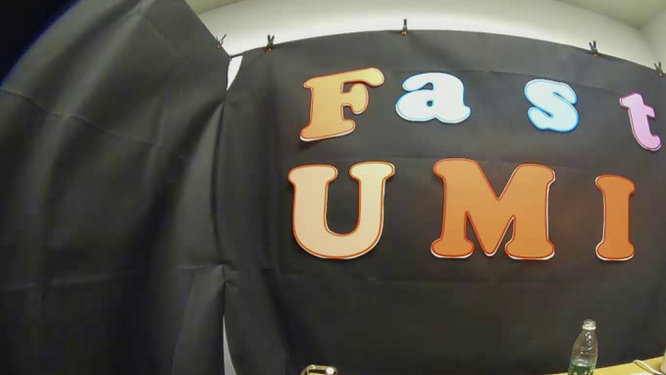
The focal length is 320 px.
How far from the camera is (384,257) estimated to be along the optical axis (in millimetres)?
868

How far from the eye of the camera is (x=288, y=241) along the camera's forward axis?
3.156ft

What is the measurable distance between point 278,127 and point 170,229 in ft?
1.697

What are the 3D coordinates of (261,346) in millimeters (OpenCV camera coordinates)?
(-263, 555, 885)

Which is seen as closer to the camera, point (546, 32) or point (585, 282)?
point (585, 282)

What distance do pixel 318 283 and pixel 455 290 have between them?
0.412m

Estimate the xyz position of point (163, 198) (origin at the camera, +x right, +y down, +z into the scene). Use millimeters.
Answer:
(-493, 5, 815)

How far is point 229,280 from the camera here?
91.5 cm

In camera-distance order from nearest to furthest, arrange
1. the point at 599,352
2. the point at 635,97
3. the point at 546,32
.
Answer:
1. the point at 599,352
2. the point at 635,97
3. the point at 546,32

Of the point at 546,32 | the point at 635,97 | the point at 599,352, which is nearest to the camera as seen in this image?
the point at 599,352

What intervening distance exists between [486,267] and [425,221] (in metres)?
0.236

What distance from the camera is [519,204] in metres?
0.800

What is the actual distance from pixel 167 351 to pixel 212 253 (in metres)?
0.365

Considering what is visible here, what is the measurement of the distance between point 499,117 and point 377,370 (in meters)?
0.990

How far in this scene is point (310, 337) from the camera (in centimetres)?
88.0

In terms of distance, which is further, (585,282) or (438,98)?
(438,98)

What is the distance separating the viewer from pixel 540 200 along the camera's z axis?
2.571 ft

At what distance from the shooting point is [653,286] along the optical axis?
57.6 cm

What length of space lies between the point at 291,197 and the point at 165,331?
0.588 metres

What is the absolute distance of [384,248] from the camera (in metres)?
0.872

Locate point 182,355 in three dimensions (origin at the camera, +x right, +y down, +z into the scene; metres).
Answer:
(-0.453, 0.473, 0.683)

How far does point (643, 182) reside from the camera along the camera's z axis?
2.216 ft
